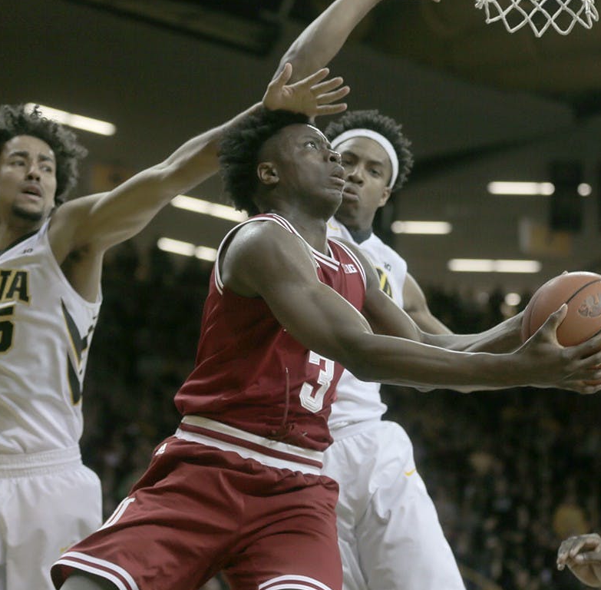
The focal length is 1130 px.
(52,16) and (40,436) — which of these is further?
(52,16)

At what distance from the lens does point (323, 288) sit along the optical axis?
9.82ft

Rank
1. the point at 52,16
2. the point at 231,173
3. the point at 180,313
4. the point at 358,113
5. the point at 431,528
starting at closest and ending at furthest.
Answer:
the point at 231,173
the point at 431,528
the point at 358,113
the point at 52,16
the point at 180,313

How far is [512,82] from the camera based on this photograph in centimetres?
1156

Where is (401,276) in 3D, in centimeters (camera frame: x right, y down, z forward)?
(43, -8, 482)

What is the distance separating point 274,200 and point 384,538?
1.46m

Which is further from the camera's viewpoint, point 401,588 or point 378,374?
point 401,588

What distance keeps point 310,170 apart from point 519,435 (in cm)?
1341

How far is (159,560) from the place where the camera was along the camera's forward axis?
298cm

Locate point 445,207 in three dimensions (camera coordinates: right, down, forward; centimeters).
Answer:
(203, -122, 1570)

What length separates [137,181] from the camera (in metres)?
4.12

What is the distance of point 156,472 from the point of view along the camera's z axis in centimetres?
322

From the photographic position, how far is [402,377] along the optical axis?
2.81 m

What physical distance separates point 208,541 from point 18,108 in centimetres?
241

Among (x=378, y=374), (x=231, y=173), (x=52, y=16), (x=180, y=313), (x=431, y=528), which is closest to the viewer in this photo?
(x=378, y=374)

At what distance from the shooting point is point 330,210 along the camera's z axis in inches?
134

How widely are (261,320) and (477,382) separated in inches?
29.2

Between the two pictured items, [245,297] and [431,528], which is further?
[431,528]

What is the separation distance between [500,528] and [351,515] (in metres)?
10.1

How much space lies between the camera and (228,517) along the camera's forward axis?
10.1 ft

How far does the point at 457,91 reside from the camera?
12.4m

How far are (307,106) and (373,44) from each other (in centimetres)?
792

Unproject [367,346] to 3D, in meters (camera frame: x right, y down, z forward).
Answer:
(0.17, 0.13, 2.84)
